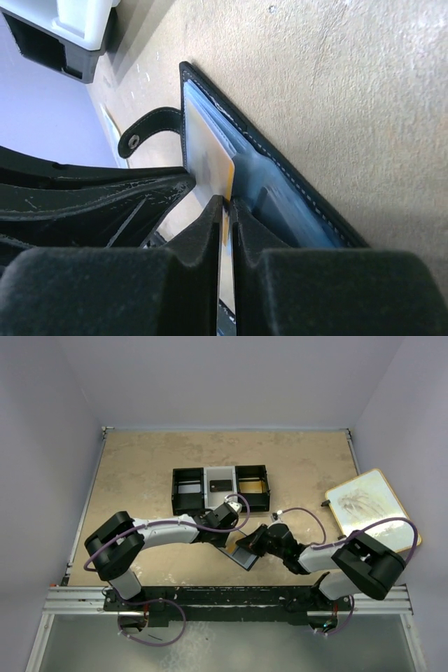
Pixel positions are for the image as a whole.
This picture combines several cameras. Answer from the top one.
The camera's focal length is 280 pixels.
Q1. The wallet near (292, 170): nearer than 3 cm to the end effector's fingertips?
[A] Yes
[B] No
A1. B

